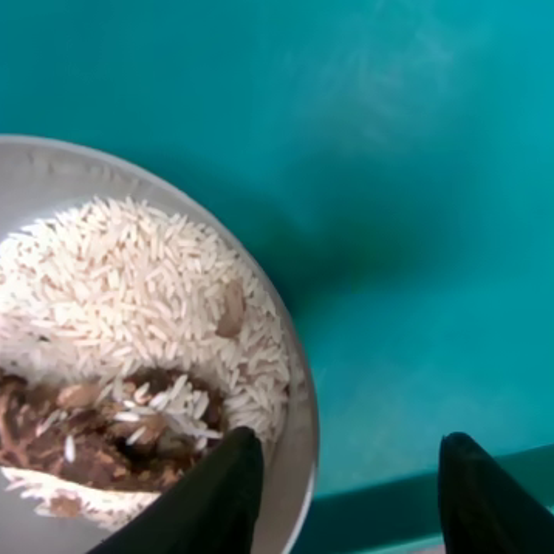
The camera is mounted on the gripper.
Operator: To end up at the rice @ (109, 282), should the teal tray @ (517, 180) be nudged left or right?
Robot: Left
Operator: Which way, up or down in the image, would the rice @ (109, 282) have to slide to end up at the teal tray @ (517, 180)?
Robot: Up
